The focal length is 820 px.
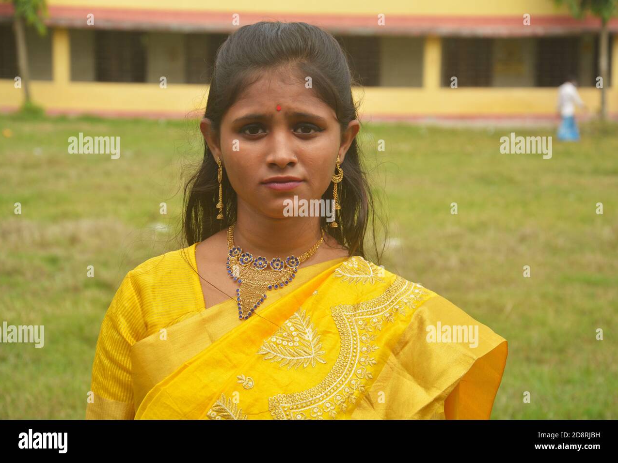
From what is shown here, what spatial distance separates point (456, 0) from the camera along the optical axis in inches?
825

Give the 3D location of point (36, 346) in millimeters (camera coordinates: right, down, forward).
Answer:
(-1775, 749, 5301)

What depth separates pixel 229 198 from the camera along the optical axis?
2617mm

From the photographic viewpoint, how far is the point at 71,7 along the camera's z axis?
2053cm

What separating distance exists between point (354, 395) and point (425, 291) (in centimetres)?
39

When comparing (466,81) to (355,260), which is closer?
(355,260)

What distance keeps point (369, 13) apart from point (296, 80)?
19.2 meters

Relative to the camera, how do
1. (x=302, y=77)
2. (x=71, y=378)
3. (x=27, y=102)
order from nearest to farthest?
(x=302, y=77), (x=71, y=378), (x=27, y=102)

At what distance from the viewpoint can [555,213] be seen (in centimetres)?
935

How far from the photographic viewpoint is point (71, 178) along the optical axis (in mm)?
10751

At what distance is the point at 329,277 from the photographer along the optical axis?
237cm

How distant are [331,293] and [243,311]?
0.26m

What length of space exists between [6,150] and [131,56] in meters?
10.0

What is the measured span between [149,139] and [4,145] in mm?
2802

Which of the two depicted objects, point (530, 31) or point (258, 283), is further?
point (530, 31)

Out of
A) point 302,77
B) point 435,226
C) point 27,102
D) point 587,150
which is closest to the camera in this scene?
point 302,77

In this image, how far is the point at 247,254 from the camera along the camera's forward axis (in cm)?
243

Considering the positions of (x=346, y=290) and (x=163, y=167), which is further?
(x=163, y=167)

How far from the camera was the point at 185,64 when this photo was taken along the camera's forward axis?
22235 millimetres

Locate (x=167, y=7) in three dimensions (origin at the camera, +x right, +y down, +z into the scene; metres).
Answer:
(-3.58, -5.68, 20.69)

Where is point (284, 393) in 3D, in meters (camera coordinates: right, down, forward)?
(-0.07, 0.43, 2.17)

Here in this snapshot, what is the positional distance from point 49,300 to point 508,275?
380 centimetres

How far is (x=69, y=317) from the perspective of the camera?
18.9 ft
